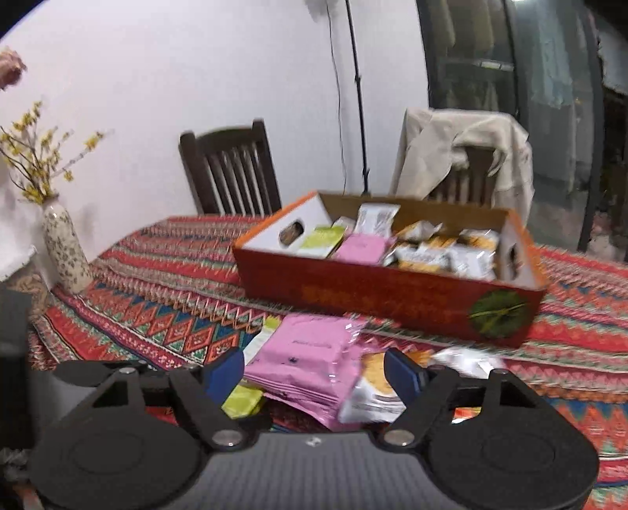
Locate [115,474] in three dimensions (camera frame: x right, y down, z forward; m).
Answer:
(-0.037, 0.036, 0.036)

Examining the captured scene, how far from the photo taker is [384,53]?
4.004ft

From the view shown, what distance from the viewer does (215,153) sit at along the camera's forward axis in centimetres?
82.1

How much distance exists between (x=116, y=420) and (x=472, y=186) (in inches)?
45.86

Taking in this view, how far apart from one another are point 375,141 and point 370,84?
34.7 centimetres

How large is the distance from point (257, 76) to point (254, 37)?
0.188 meters

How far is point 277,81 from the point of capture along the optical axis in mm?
1017

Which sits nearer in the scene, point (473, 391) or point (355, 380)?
point (473, 391)

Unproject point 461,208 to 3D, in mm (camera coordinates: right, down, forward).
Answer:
(219, -112, 387)

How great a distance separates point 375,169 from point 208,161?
3.561 feet

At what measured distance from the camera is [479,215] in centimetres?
37.8

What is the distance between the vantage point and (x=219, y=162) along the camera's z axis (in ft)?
2.762

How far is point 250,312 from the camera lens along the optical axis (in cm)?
32.7

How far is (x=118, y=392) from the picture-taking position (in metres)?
0.073

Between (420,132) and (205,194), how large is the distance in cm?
78.5

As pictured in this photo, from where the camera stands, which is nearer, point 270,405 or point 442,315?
point 270,405

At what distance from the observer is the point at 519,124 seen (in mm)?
1193

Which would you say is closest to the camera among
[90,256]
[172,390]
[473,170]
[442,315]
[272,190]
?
[172,390]

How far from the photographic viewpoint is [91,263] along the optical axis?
0.532 metres

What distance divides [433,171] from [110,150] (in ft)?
3.382

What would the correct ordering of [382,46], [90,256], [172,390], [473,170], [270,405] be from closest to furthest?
[172,390] → [270,405] → [90,256] → [473,170] → [382,46]

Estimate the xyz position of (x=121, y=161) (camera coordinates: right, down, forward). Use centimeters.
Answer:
(-48.8, -30.7, 57.0)

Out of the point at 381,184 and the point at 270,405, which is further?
the point at 381,184
